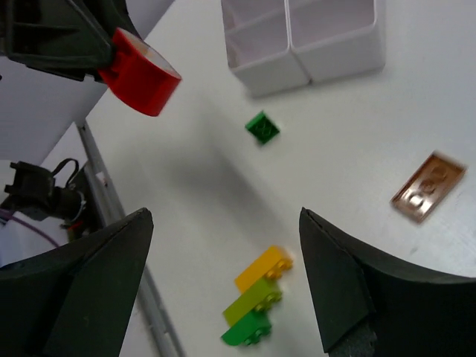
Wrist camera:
To avoid a collision with the brown lego located at [436, 176], should the gripper sidestep left or right? left
Relative to where the green lego located at [253, 326] is in the frame, is the brown lego located at [436, 176] up or down? up
Image-space vertical direction needed to move the brown lego located at [436, 176] onto the green brick located at [263, 293]: up or down? down
The green brick located at [263, 293] stays where it is. Does the brown lego located at [436, 176] need to be moved left or right to reach it? left
Seen from the wrist camera, is moving the brown lego located at [436, 176] toward the green lego located at [253, 326] a move to the right or to the left? left
Vertically in the image, from the white four-compartment container located at [320, 27] to the green brick located at [263, 293]: up or down? down
